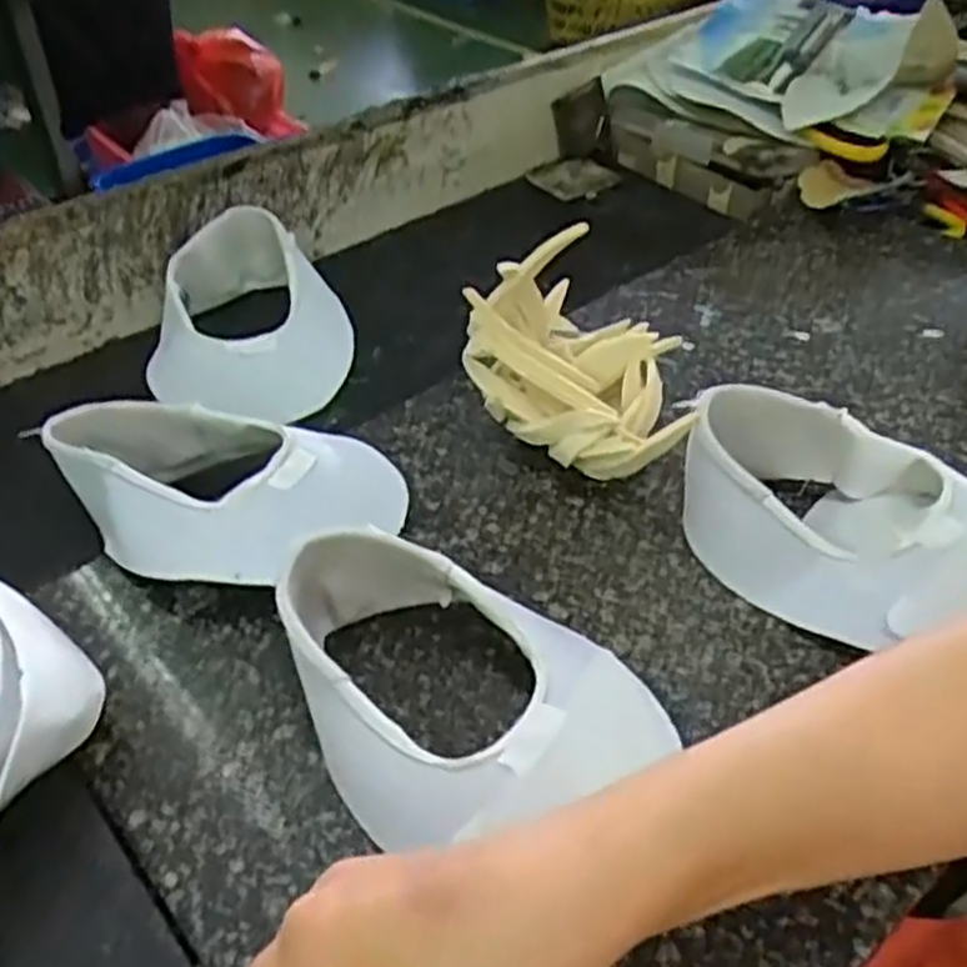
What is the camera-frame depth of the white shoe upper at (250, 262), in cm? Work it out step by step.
Edges: (254, 206), (254, 418)
Physical span across the line of sight ≈ 13.4 cm
Span in pixels = 418 − 206 = 212 px
Focal length ≈ 960 px
Distance from the camera = focal length × physical span ÷ span in pixels = 960 × 13.4 ÷ 212 = 60.7 cm
